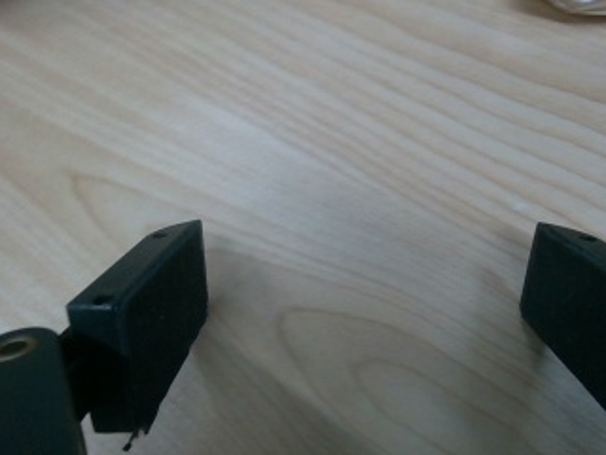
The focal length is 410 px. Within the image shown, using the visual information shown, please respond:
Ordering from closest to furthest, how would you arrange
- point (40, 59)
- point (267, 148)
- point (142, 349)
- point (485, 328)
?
1. point (142, 349)
2. point (485, 328)
3. point (267, 148)
4. point (40, 59)

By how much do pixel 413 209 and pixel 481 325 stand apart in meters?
0.036

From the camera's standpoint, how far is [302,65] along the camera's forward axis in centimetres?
14.4

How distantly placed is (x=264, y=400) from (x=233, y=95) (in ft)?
0.314

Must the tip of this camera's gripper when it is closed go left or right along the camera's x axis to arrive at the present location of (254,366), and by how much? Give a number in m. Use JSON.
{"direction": "left", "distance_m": 0.026}

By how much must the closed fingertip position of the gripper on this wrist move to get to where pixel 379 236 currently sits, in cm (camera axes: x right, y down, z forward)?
(0.7, -0.4, 0.0)

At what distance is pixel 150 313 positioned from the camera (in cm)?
7.0

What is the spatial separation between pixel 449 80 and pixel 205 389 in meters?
0.120

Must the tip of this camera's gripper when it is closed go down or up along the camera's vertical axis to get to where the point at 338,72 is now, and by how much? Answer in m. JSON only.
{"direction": "up", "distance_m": 0.060}

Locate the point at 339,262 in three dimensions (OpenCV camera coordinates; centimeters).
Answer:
(1.0, 0.9, 10.9)

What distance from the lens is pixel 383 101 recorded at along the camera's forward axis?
0.440ft

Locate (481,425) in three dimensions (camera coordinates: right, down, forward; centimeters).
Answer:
(4.0, 4.4, 9.0)

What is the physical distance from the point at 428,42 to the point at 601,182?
75mm

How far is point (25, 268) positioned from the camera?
11.4 cm

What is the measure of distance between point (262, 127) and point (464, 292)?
0.078m

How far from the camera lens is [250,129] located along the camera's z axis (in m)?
0.132

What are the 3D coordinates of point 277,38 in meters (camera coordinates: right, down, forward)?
(-0.009, -0.069, 0.151)

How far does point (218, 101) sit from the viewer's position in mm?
138

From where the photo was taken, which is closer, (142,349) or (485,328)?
(142,349)

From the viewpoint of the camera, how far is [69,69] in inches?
5.86

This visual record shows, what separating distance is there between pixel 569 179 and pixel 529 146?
0.049 feet

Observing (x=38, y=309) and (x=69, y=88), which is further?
(x=69, y=88)

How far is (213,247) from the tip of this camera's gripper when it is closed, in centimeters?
3.9

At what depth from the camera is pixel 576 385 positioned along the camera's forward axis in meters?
0.092

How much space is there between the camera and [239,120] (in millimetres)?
133

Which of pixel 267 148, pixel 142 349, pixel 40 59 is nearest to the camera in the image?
pixel 142 349

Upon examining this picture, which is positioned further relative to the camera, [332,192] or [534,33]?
[534,33]
